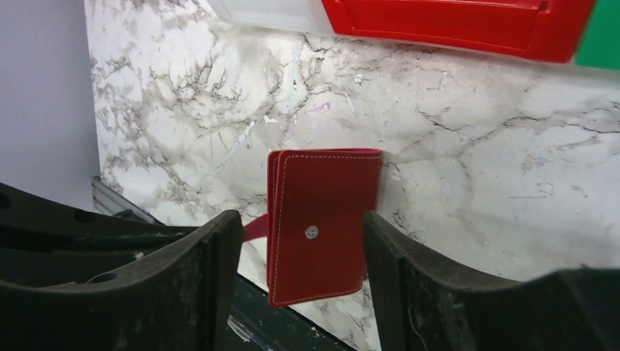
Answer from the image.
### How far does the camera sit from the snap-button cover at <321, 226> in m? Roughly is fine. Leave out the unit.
0.20

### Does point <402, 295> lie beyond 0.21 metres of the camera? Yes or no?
no

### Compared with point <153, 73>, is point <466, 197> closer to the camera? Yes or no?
yes

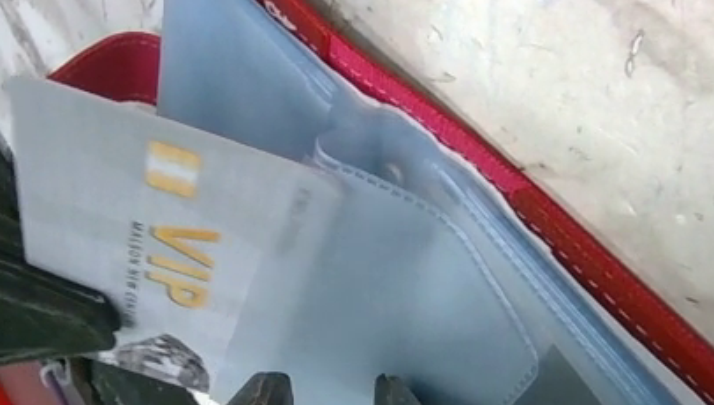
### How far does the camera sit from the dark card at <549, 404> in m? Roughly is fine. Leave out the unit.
0.11

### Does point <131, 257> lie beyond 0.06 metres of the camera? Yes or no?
yes

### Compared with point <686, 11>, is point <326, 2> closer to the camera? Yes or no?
no

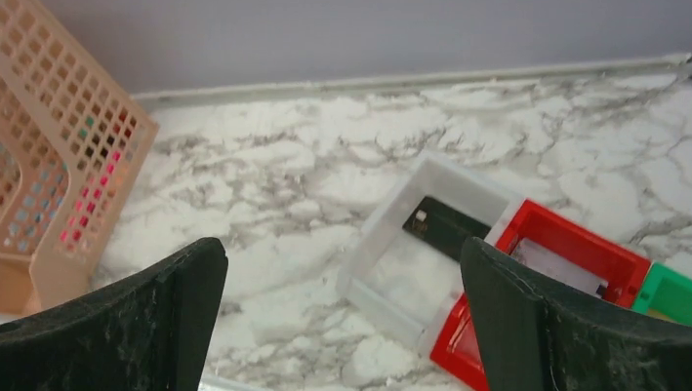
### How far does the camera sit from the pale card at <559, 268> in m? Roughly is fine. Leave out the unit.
0.44

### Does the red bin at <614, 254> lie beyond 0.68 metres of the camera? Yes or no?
no

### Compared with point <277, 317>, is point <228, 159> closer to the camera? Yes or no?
no

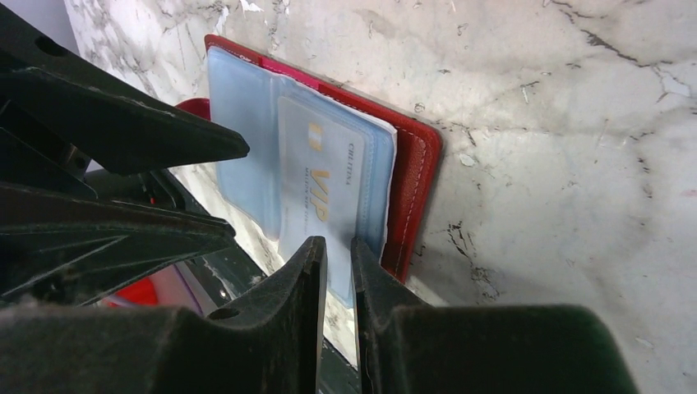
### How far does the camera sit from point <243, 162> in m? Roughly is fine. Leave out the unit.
0.20

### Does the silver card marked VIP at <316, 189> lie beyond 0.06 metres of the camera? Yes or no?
yes

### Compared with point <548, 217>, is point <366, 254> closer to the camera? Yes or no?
no

